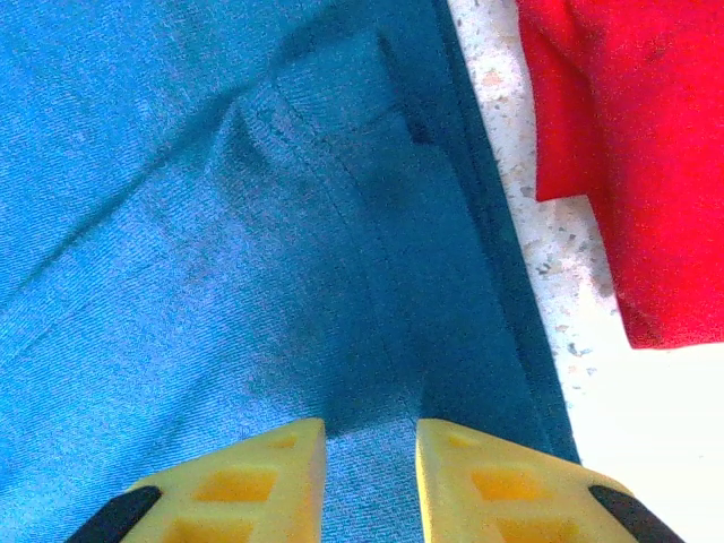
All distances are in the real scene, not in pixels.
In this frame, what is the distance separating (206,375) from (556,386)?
85mm

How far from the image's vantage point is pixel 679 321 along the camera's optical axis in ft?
0.23

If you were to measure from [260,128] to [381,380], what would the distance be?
0.06 meters

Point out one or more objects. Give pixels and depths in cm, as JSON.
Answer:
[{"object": "bright red garment", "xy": [632, 170], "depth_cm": 6.6}]

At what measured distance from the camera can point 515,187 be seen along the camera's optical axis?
0.301ft

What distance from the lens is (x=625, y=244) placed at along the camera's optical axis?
0.229 feet

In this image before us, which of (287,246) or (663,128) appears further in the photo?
(287,246)

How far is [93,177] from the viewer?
113 mm

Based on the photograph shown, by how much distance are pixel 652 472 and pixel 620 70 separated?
0.285 feet

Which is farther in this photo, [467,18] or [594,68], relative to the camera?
[467,18]

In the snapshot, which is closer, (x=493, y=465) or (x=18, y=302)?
(x=493, y=465)

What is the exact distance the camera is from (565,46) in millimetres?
70

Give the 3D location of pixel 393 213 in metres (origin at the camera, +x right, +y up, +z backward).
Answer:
(0.006, 0.014, -0.097)

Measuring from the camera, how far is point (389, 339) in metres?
0.10

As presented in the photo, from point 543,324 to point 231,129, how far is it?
8.2 cm

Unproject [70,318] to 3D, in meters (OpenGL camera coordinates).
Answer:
(-0.081, -0.012, -0.122)

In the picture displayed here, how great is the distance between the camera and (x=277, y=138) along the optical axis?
3.82 inches

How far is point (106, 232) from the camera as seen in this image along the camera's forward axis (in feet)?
0.37
